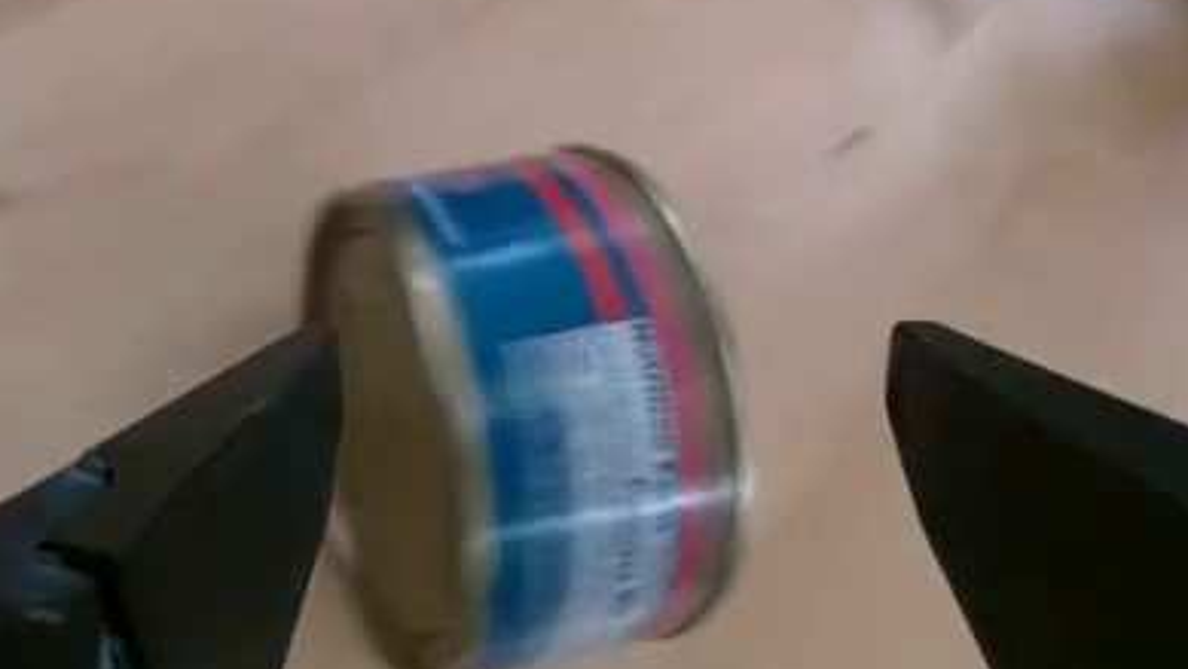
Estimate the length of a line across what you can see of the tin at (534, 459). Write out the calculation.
Real size ~ 7.2 cm
Opposite edges: (479, 165), (571, 652)
Apparent size = sqrt((571 - 479)**2 + (652 - 165)**2) = 496 px
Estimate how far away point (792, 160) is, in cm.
29.1
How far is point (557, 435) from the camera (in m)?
0.131
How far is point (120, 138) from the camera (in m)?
0.199
